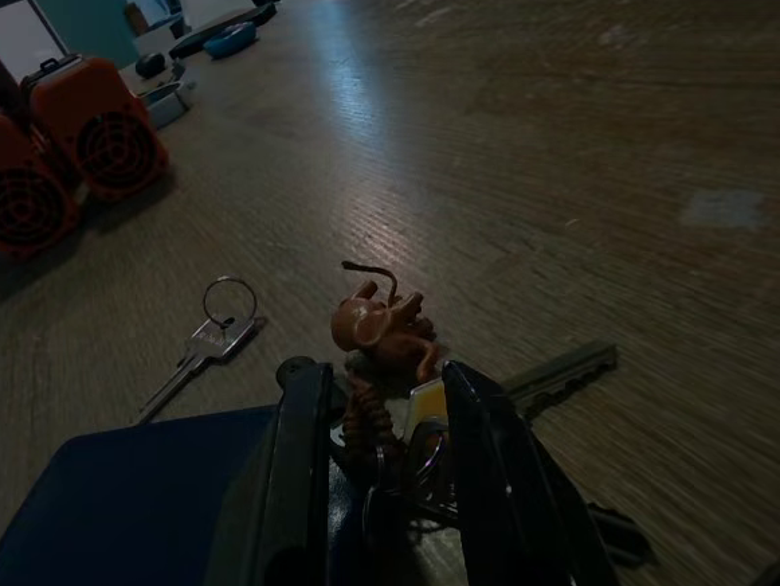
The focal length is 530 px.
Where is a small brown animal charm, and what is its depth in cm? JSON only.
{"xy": [391, 332], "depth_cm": 15.4}
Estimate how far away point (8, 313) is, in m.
0.330
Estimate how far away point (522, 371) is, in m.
0.141
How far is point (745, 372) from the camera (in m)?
0.116
